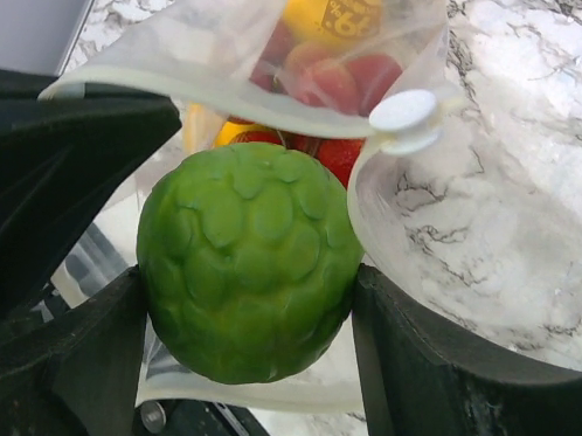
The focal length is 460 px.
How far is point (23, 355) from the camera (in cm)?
7.9
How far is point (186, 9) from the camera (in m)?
0.118
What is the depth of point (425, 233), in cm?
29.3
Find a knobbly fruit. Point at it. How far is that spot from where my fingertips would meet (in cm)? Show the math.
Where the fingertips would meet: at (259, 278), depth ≈ 14.9 cm
Knobbly fruit: at (248, 250), depth ≈ 11.7 cm
Forward = object depth - fingertip depth = 11.7 - 14.9 = -3.2 cm
Right of the fingertips ≈ -0.2 cm
Down from the fingertips ≈ -1.1 cm
Total distance = √(forward² + right² + down²) = √((-3.2)² + (-0.2)² + (-1.1)²) = 3.4 cm
